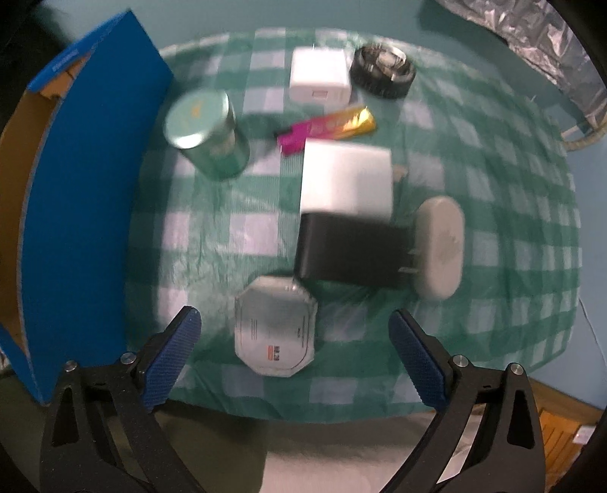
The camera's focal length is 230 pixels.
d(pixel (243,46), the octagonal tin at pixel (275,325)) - 26 centimeters
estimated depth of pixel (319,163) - 13 centimeters
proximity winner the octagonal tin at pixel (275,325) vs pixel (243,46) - the octagonal tin at pixel (275,325)
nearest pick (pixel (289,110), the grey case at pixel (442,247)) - the grey case at pixel (442,247)
